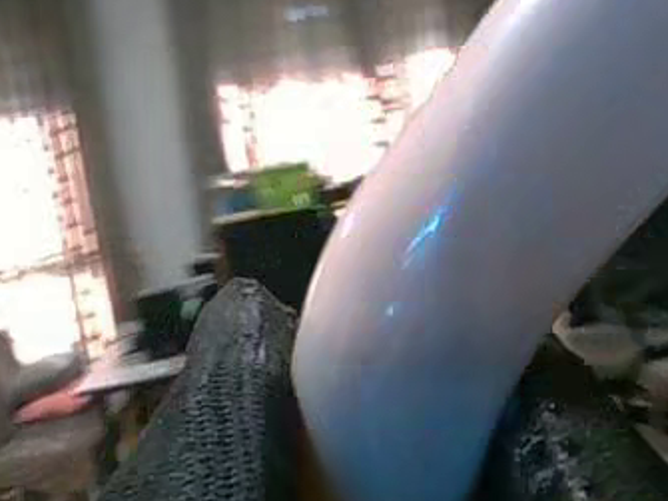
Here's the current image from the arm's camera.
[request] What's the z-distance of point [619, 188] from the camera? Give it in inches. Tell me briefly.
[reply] Relative to the camera, point [619, 188] sits at a depth of 2.7in.
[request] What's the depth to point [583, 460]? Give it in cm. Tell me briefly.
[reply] The depth of point [583, 460] is 6.4cm.
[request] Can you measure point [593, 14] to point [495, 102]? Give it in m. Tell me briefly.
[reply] Measured point to point, point [593, 14] and point [495, 102] are 0.011m apart.
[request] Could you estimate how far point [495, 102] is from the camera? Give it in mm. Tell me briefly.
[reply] Point [495, 102] has a depth from the camera of 69mm.
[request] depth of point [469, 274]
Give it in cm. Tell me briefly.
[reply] Point [469, 274] lies at roughly 6.7cm from the camera.
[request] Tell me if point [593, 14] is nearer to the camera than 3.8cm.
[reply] no
